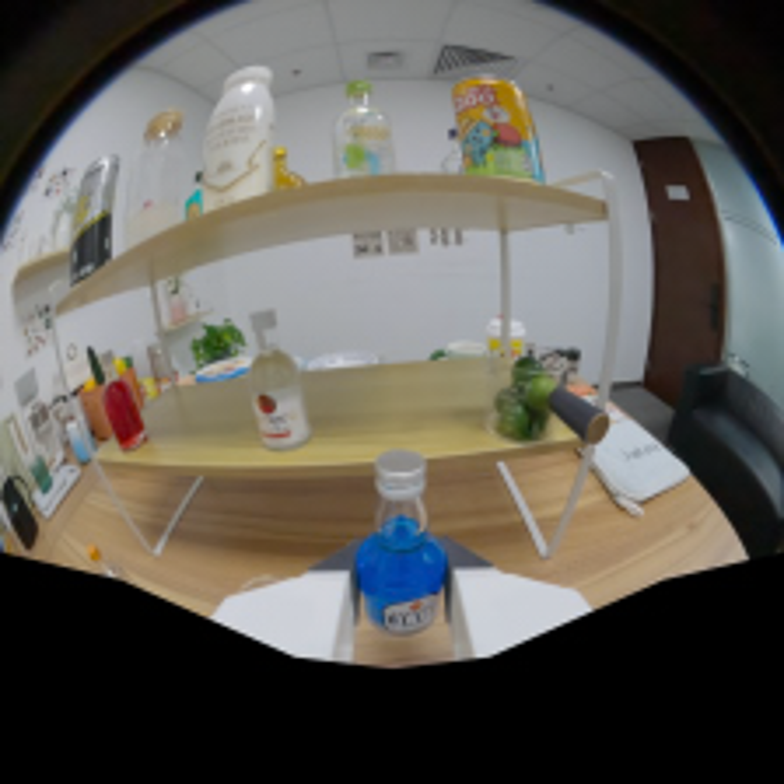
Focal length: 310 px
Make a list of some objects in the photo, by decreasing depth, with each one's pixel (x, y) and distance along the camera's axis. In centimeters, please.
- green potted plant: [218, 341]; 128.2 cm
- white bottle: [495, 337]; 61.8 cm
- clear glass bottle: [162, 372]; 59.4 cm
- clear glass bottle: [285, 180]; 22.8 cm
- white bottle: [274, 379]; 18.9 cm

